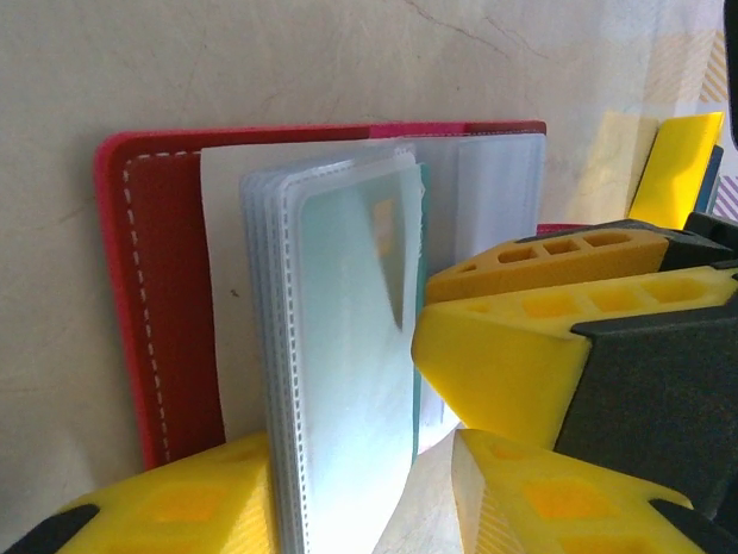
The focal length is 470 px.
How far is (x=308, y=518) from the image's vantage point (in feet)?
0.311

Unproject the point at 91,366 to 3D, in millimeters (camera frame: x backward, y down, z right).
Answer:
(-70, 14, -42)

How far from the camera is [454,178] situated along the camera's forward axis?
130 mm

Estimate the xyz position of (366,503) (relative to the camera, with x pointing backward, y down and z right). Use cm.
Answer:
(-11.5, 5.6, -0.1)

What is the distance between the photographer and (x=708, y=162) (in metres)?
0.347

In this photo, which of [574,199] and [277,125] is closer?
[277,125]

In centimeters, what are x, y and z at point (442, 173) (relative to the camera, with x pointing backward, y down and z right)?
(-12.4, -2.8, 1.9)

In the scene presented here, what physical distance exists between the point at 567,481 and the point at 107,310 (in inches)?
2.91

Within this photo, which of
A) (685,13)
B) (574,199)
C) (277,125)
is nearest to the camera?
(277,125)

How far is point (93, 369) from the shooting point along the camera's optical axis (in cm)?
7.1

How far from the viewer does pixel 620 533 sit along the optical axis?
2.24 inches

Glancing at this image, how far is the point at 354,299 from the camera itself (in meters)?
0.094

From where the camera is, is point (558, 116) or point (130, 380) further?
point (558, 116)

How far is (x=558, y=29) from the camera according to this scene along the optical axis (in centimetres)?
18.0

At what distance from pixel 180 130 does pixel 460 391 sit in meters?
0.073

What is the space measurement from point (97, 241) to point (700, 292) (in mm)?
108

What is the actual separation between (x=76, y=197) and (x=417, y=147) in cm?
7.5

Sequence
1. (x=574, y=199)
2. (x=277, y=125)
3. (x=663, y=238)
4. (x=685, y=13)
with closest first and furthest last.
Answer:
(x=277, y=125) < (x=663, y=238) < (x=574, y=199) < (x=685, y=13)

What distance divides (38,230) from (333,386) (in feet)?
0.185

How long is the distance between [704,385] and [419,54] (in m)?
0.094

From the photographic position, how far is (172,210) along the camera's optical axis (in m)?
0.073

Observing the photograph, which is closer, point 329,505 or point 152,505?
point 152,505

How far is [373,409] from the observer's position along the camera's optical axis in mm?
108
